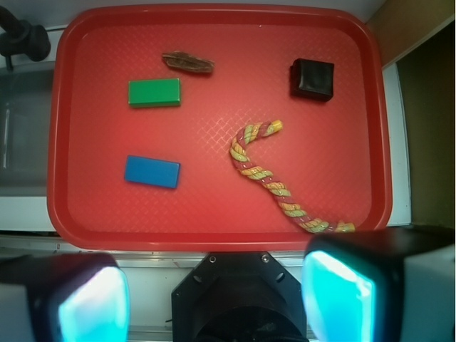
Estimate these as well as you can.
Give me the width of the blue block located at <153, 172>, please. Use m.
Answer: 0.03 m
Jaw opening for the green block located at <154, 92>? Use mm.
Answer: 30 mm
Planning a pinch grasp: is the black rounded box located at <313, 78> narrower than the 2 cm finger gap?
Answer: No
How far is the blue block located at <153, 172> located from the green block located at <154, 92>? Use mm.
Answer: 88 mm
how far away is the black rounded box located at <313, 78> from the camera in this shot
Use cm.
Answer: 25 cm
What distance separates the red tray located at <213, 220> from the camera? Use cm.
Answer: 26 cm
